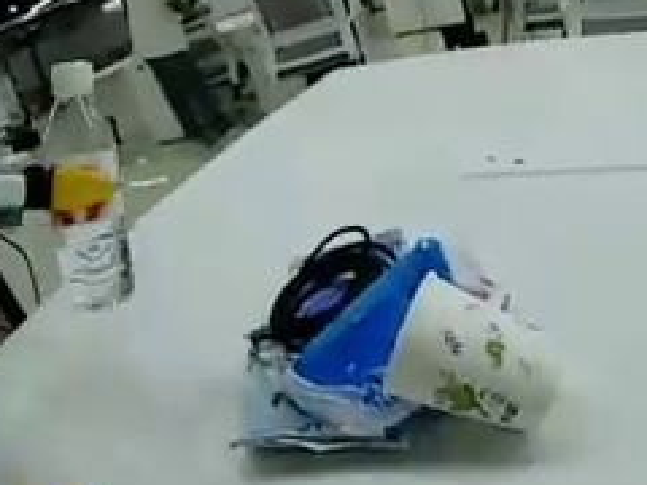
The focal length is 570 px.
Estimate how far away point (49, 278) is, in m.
1.934
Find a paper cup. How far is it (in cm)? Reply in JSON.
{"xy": [475, 362], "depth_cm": 26.7}
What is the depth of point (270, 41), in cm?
284.9
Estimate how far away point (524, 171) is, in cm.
56.4
